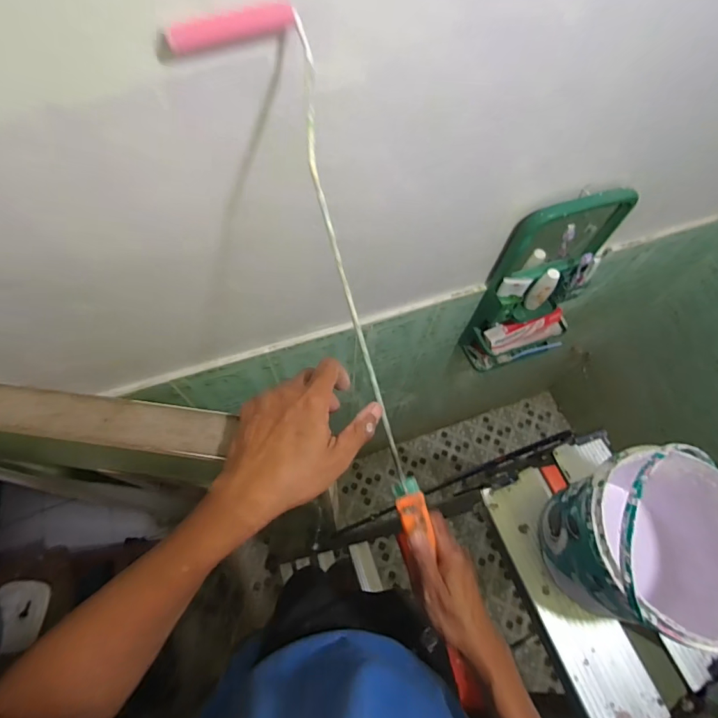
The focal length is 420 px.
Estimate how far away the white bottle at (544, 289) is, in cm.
98.0
